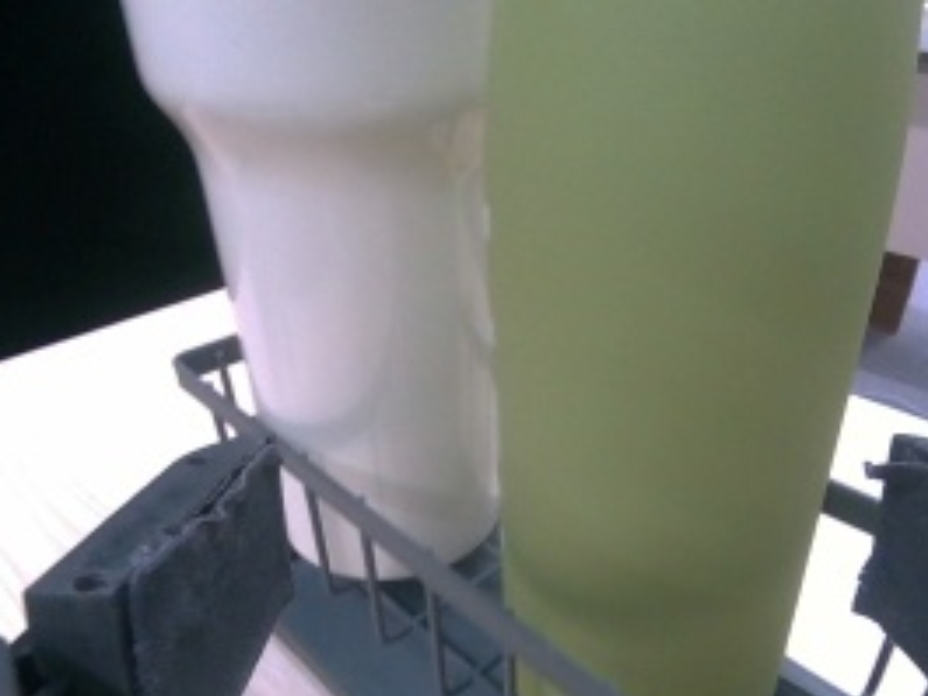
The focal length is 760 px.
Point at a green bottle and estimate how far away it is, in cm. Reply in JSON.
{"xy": [688, 351], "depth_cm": 11.7}
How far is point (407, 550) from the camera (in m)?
0.17
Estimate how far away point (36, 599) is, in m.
0.06
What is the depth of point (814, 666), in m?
0.27
